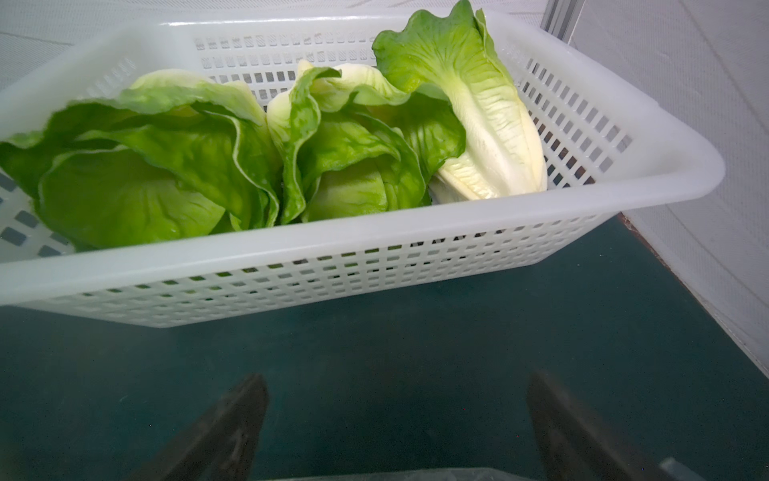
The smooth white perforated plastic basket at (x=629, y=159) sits twenty centimetres from the gripper's fingertips.
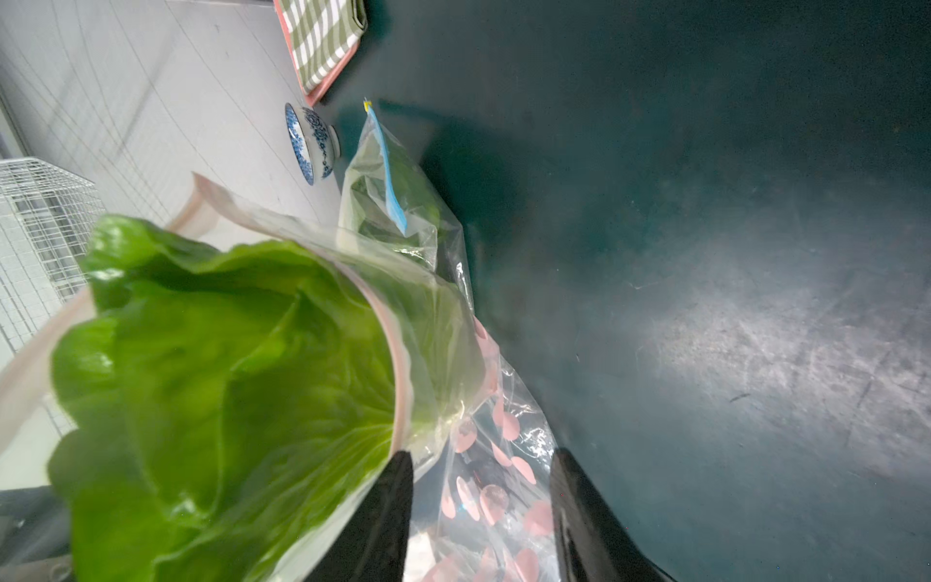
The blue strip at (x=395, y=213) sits eighteen centimetres from the gripper's fingertips.
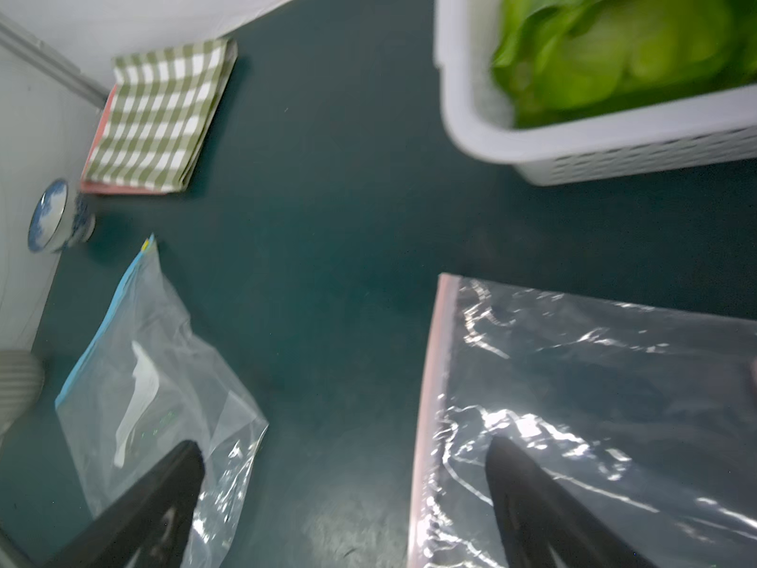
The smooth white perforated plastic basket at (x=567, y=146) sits fifteen centimetres from the gripper's fingertips.
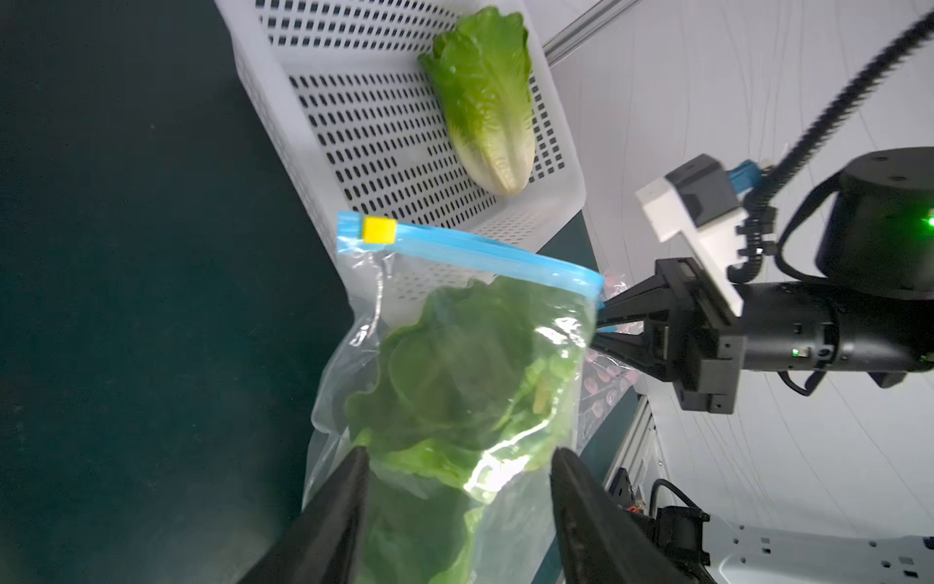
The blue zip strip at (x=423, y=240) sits eight centimetres from the gripper's fingertips.
